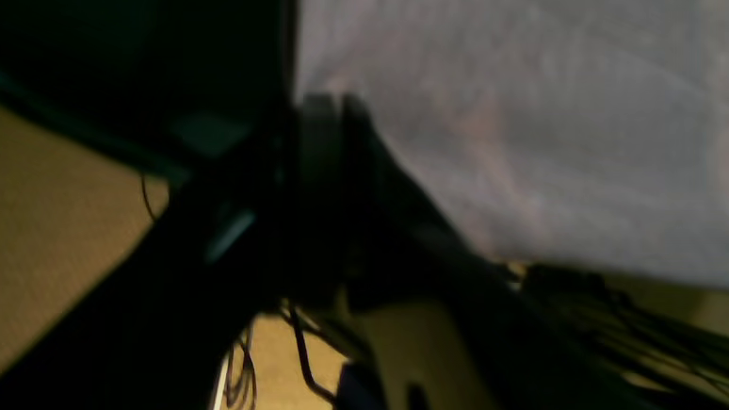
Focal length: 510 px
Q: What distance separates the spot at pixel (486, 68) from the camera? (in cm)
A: 17.6
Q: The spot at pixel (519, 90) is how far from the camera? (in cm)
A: 18.3
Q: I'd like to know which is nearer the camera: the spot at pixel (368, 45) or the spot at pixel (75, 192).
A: spot at pixel (368, 45)
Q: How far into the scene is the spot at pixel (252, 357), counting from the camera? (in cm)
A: 95.2
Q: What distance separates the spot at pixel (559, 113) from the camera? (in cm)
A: 19.3
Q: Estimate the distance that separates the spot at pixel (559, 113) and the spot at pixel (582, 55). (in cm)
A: 2.3
